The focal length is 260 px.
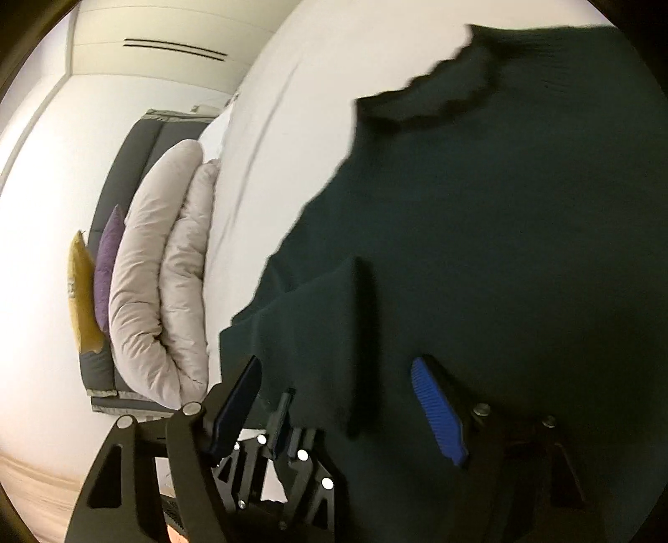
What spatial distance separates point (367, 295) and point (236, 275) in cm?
26.6

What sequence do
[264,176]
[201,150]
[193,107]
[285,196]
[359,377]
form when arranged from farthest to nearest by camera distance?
[193,107] > [201,150] > [264,176] > [285,196] > [359,377]

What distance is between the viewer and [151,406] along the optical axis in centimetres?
109.9

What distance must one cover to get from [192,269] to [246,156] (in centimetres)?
40.9

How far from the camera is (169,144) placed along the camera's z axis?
50.96 inches

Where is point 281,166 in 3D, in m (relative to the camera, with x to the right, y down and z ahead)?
(-0.057, -0.122, 0.241)

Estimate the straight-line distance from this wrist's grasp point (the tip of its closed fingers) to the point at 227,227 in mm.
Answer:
405

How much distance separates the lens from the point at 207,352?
1.943 feet

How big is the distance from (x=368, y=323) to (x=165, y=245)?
2.512 feet

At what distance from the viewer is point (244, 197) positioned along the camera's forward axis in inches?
14.10

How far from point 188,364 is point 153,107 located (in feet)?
7.613

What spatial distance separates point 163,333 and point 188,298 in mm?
126

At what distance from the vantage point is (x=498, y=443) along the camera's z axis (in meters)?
0.049

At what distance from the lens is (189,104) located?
1.613 m

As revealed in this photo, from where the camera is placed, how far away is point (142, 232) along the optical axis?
580mm

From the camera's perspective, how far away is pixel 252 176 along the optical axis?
0.342 metres

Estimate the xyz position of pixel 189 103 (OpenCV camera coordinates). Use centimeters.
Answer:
(-135.3, -166.6, 161.4)

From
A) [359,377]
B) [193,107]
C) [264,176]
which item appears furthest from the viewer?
[193,107]

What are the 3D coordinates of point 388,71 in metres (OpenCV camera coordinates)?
(0.033, -0.137, 0.119)

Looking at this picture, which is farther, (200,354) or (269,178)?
(200,354)

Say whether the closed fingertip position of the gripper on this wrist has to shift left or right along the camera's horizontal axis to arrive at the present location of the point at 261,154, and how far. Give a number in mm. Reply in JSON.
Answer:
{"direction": "left", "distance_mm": 110}

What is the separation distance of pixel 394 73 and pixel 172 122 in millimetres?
2048

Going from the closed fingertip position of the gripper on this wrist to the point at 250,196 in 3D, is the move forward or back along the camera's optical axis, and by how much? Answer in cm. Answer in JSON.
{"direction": "forward", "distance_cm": 20.1}

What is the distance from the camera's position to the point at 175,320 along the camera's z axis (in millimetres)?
592

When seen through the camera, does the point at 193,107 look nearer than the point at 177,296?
No

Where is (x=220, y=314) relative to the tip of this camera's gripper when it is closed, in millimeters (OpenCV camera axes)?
(-206, 17, 287)

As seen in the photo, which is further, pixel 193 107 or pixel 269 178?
pixel 193 107
